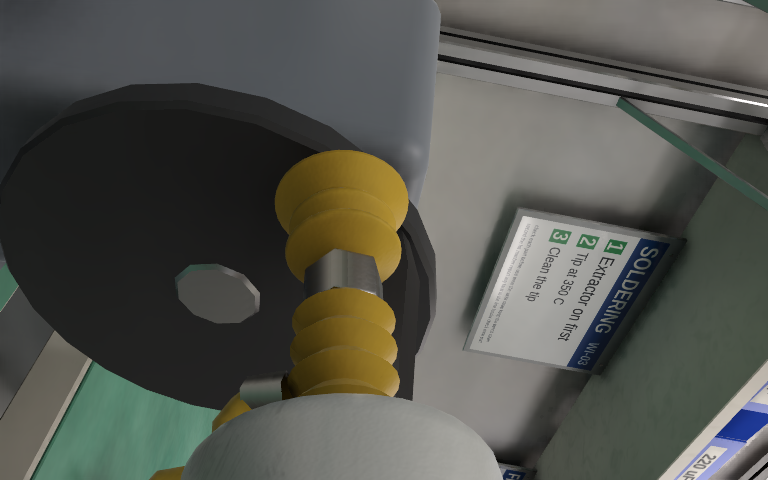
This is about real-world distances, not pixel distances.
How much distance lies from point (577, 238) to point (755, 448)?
0.72m

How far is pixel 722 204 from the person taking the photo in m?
0.84

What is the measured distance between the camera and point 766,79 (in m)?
0.79

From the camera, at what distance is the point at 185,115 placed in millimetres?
127

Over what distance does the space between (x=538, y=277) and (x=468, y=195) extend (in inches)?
6.48

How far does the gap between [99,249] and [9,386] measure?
1.50 meters

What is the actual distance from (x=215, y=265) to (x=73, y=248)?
1.33 inches

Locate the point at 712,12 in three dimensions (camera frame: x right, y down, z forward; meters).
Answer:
(0.370, -0.256, 0.748)

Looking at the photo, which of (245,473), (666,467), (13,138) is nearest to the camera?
(245,473)

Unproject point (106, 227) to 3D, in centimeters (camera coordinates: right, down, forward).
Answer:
(-6.2, -0.3, 14.9)

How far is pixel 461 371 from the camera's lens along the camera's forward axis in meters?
1.23

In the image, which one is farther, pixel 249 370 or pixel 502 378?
pixel 502 378

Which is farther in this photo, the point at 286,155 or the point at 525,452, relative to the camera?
the point at 525,452

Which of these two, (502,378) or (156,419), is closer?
(156,419)

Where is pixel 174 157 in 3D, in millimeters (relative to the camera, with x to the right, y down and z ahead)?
(-42, -17, 134)

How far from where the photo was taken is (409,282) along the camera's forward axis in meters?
0.13

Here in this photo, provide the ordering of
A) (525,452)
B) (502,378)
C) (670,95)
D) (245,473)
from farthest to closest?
1. (525,452)
2. (502,378)
3. (670,95)
4. (245,473)

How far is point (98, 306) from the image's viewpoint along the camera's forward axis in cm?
16.9

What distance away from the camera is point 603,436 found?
42.15 inches

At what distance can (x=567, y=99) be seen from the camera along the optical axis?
838 mm

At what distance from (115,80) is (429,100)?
80 mm

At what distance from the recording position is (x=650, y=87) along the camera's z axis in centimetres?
75.2

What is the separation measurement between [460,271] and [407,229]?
3.044ft
